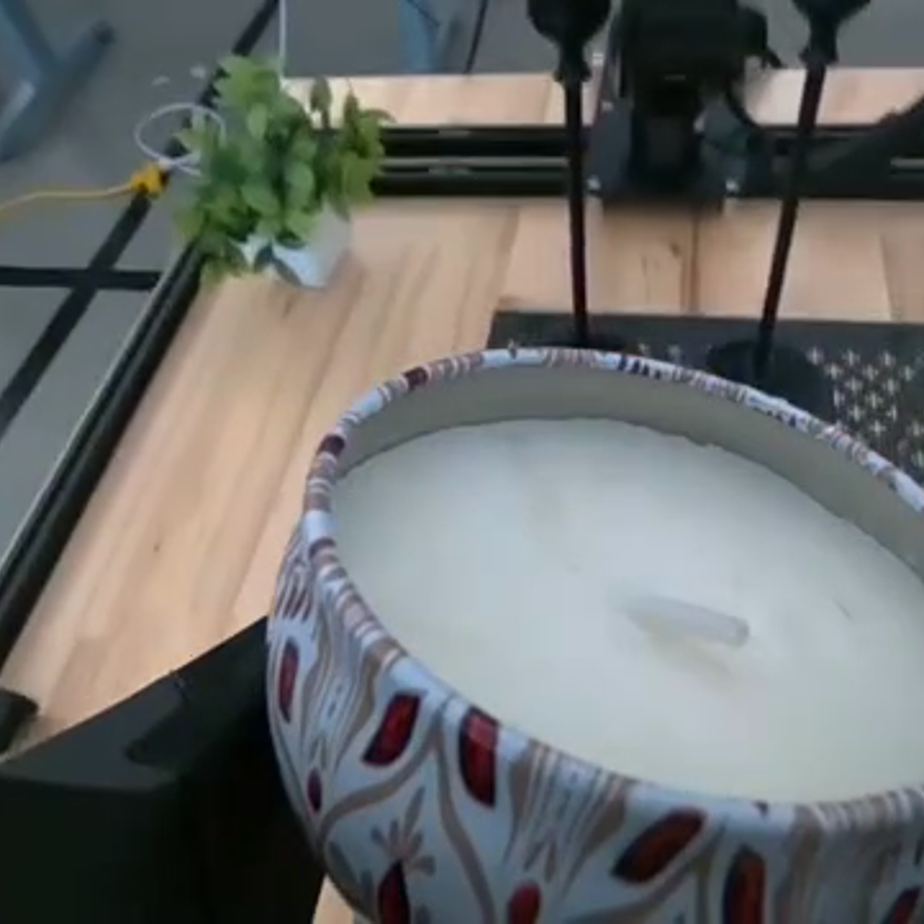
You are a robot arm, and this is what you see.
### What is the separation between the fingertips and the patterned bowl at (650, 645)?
Distance is 2.8 cm.

